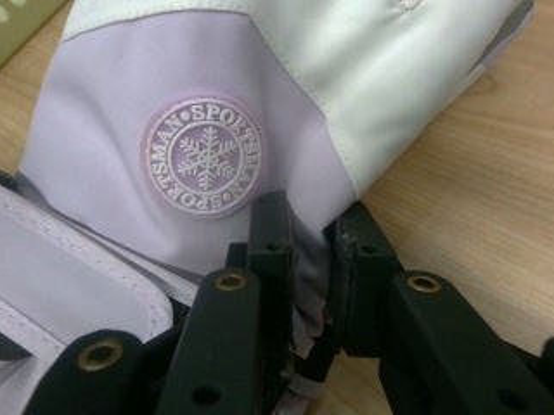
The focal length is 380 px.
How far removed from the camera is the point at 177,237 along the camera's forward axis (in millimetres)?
85

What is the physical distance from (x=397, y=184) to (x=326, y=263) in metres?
0.067

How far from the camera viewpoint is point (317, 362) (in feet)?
0.329

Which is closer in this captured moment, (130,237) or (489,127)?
(130,237)

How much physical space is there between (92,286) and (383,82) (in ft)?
0.257

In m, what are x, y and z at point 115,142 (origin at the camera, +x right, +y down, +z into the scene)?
(-0.037, -0.015, 0.084)

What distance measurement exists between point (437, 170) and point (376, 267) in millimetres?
86

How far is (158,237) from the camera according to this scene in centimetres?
8.5

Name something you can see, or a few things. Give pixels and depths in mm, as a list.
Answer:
- round snowflake badge (203, 156): 82 mm

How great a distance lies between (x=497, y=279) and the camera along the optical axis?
12.6cm

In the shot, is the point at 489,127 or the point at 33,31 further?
the point at 33,31

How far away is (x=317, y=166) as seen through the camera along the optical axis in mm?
87

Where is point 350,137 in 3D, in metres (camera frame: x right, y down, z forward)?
(0.016, -0.015, 0.083)

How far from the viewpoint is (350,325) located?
8.0 cm

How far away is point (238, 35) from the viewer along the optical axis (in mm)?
79

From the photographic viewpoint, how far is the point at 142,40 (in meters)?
0.080

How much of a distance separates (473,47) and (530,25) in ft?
0.385

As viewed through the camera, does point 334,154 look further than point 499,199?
No
